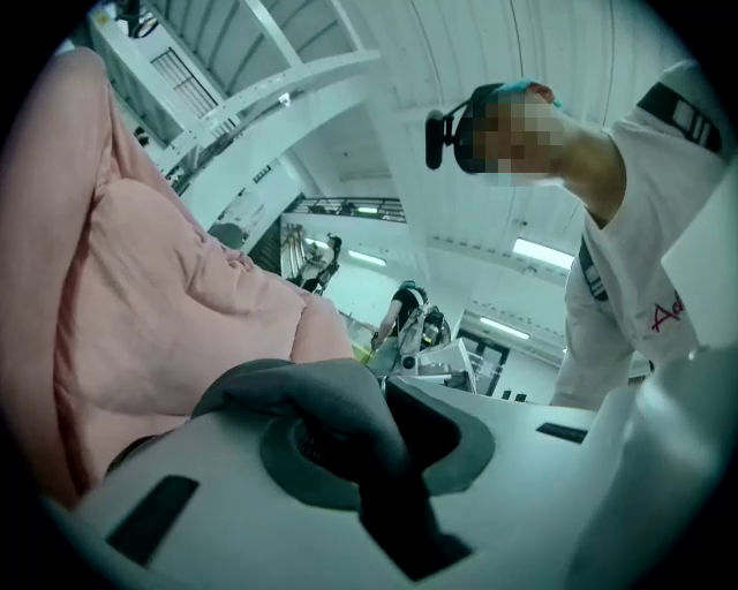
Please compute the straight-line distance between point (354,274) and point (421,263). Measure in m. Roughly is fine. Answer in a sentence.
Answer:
As the crow flies, point (354,274) to point (421,263) is 1.9 m.
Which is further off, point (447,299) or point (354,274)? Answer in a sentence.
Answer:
For point (447,299) versus point (354,274), the deeper object is point (354,274).
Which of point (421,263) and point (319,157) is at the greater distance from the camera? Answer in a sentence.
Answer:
Of point (421,263) and point (319,157), the one farther from the camera is point (319,157).
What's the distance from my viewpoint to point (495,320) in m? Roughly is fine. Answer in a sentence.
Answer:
From the lens, point (495,320) is about 3.5 m away.
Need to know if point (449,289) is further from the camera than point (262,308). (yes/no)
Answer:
yes
